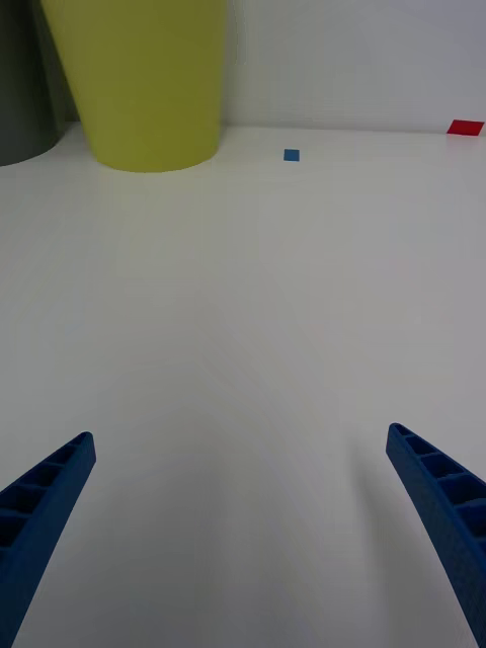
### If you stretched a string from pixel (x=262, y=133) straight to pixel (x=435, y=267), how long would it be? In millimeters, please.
Around 342mm.

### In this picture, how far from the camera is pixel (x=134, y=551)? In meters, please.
Close to 0.166m.

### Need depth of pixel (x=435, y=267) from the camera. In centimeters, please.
Somewhere near 32.2cm.

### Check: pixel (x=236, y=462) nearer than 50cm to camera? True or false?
true

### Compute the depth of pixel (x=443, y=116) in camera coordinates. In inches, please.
That's 22.0in.

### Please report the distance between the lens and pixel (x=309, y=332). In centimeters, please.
26.4cm.

